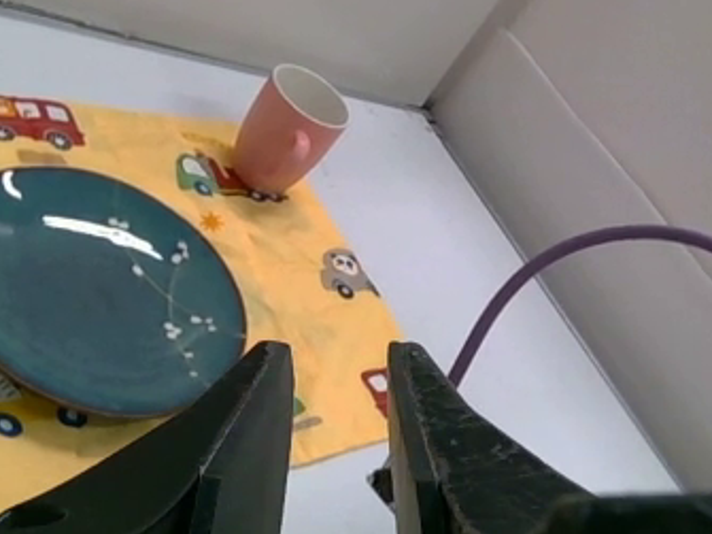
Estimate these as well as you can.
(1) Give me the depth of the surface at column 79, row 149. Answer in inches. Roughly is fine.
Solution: Estimated at 26 in.
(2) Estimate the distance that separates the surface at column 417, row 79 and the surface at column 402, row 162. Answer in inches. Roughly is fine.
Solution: Around 7 in, point to point.
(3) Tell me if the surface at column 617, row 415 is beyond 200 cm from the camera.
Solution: No.
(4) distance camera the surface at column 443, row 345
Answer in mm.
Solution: Maybe 797 mm.
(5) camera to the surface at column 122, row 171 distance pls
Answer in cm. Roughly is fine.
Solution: The surface at column 122, row 171 sits about 68 cm away.
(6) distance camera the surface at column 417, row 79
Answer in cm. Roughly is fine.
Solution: I'd estimate 114 cm.
